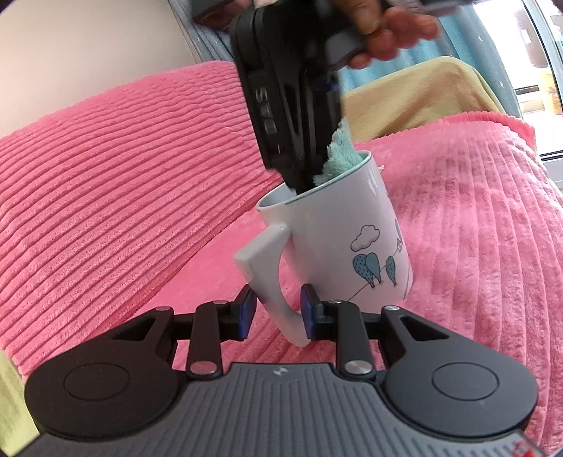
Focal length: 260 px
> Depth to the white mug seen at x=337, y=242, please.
The image puts the white mug seen at x=337, y=242 at a depth of 12.7 centimetres.
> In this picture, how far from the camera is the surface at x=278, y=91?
From the viewpoint of this photo, the surface at x=278, y=91 is 10.0 centimetres away.
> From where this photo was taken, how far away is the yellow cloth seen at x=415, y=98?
The yellow cloth seen at x=415, y=98 lies at roughly 50.8 centimetres from the camera.
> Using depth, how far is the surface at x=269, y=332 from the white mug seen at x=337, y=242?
The vector from the surface at x=269, y=332 to the white mug seen at x=337, y=242 has a length of 9.7 centimetres.
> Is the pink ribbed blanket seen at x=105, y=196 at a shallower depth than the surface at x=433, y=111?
Yes
